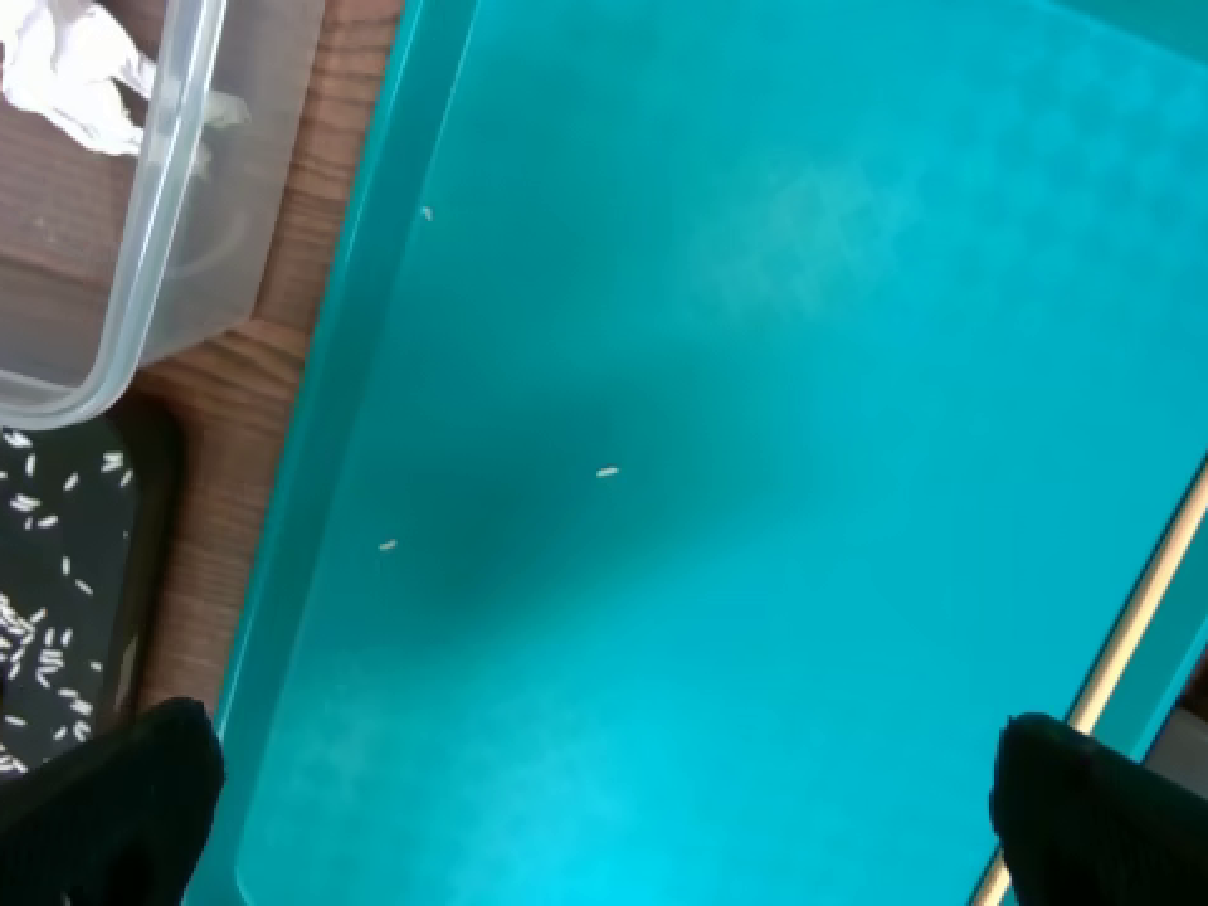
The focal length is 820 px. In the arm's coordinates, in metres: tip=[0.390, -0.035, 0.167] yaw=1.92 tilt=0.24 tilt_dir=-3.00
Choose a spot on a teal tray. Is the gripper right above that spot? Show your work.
Teal tray: pixel (826, 278)
Where the gripper would land: (577, 445)
Gap right in the image ≈ 0.076 m
Gap up in the image ≈ 0.053 m
Image right, in the arm's axes = (cos(yaw), sin(yaw)) = (cos(1.92), sin(1.92)) = (-0.342, 0.940)
Image up, in the arm's axes = (-sin(yaw), cos(yaw)) = (-0.940, -0.342)
Move = gap right * image right + gap up * image up = 0.076 * (-0.342, 0.940) + 0.053 * (-0.940, -0.342) = (-0.076, 0.053) m
Goal = tip + move = (0.390, -0.035) + (-0.076, 0.053) = (0.314, 0.018) m
Distance to move = sqrt((-0.076)^2 + 0.053^2) = 0.093 m
Lined up (within 0.02 m)? 0.093 >= 0.02, so no
